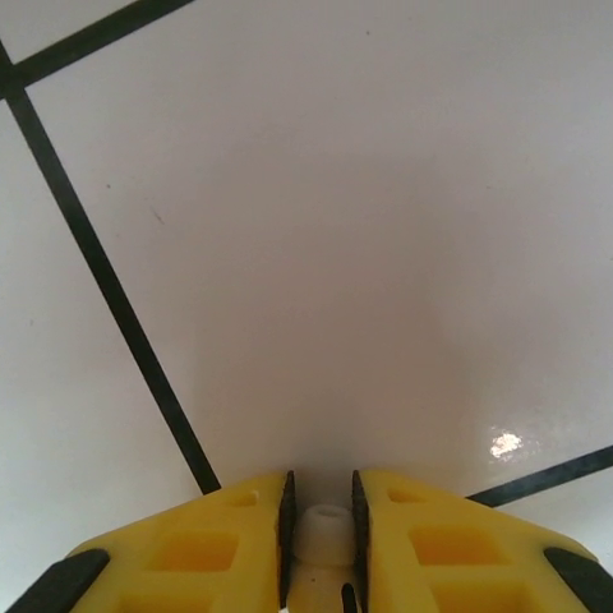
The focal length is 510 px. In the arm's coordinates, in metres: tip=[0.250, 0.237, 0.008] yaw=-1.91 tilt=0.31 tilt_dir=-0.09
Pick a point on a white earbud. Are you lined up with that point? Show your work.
White earbud: pixel (325, 534)
Going straight down, the gripper lands at: (323, 497)
Gap right in the picture ≈ 0.001 m
Gap up in the picture ≈ -0.002 m
Picture right, in the arm's axes = (cos(yaw), sin(yaw)) = (cos(-1.91), sin(-1.91)) = (-0.333, -0.943)
Picture up, in the arm's axes = (-sin(yaw), cos(yaw)) = (0.943, -0.333)
Move = gap right * picture right + gap up * picture up = 0.001 * (-0.333, -0.943) + (-0.002) * (0.943, -0.333) = (-0.002, 0.000) m
Goal = tip + move = (0.250, 0.237) + (-0.002, 0.000) = (0.248, 0.237) m
Length of the move = sqrt((-0.002)^2 + 0.000^2) = 0.002 m
Lined up (within 0.02 m)? 0.002 < 0.02, so yes
